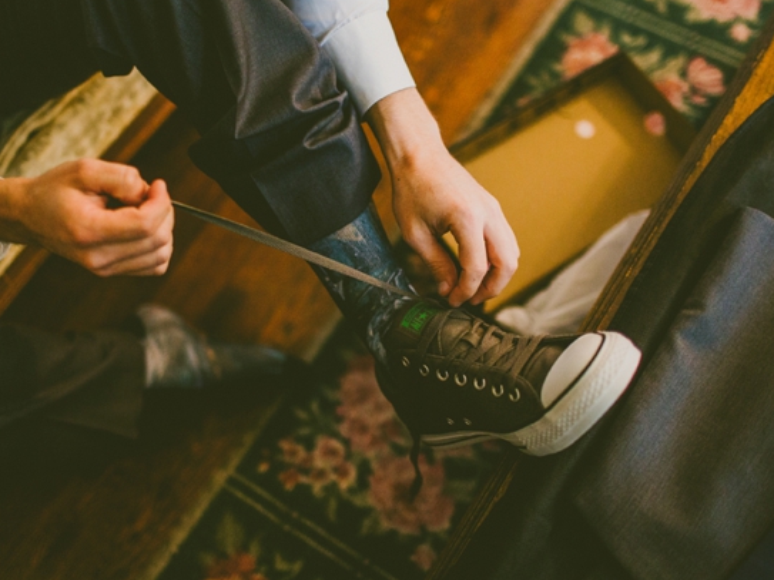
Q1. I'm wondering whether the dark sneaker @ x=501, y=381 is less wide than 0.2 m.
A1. Yes

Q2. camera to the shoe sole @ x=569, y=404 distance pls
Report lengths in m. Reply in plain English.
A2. Close to 0.627 m.

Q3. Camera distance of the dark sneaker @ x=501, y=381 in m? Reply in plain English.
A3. It's 0.686 m away.

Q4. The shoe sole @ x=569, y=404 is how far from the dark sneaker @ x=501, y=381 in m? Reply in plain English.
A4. Straight line: 0.076 m.

